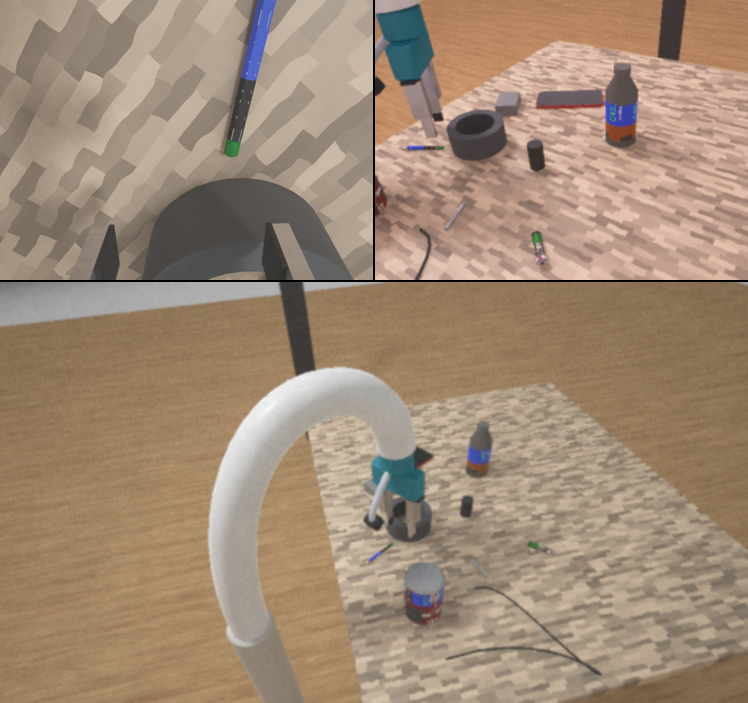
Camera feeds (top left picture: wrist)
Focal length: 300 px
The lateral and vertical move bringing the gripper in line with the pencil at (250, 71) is 1.1 inches right and 1.9 inches up.
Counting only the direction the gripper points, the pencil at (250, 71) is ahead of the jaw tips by 2.1 inches.
